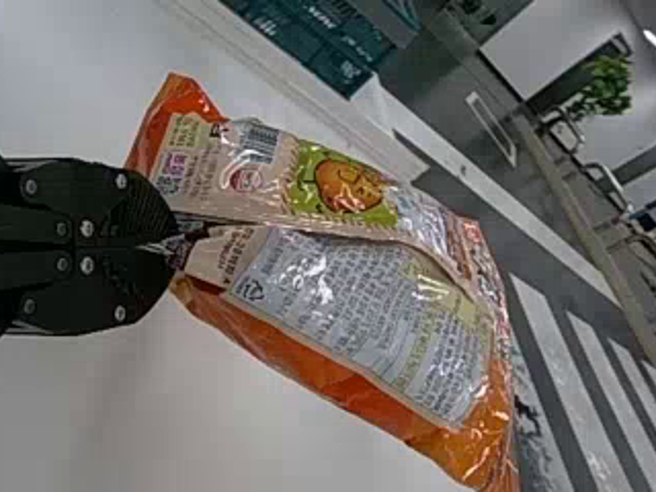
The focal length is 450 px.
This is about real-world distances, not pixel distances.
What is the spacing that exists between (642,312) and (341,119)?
6550 mm

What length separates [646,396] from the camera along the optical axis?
4.245m

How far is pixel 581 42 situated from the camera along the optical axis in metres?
9.453

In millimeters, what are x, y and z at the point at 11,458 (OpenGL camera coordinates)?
(-148, -99, -202)

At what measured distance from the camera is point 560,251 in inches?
198.03

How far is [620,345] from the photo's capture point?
4614mm

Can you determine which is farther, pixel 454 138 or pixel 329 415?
pixel 454 138

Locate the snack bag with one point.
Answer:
(365, 316)

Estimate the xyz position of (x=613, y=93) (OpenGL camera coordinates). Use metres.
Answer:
(4.688, 2.512, -7.387)

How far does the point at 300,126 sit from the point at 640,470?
3696 mm

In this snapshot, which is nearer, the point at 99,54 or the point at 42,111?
the point at 42,111

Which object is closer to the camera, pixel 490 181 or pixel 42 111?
pixel 42 111

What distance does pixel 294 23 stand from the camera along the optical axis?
2.046 feet

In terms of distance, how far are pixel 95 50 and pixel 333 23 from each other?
0.352 m

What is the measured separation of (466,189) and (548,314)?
3.837ft

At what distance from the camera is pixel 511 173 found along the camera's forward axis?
17.714ft

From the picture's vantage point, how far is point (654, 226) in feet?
41.102

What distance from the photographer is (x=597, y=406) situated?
3169 millimetres
